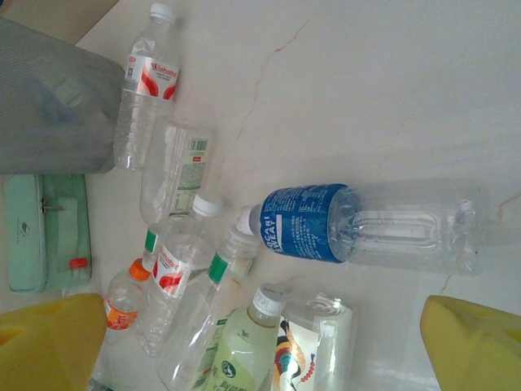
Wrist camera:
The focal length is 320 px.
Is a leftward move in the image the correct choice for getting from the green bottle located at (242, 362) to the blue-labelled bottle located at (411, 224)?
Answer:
No.
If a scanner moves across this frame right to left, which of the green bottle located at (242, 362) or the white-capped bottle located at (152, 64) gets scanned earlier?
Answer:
The green bottle.
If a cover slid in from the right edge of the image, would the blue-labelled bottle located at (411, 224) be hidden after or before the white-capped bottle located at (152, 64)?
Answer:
Before.
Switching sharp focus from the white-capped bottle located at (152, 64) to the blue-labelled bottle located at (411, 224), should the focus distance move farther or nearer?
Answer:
Nearer.
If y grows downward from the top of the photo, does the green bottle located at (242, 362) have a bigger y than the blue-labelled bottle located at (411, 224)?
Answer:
Yes.
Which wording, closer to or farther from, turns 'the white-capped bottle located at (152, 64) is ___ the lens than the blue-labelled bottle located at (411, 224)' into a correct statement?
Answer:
Farther from.
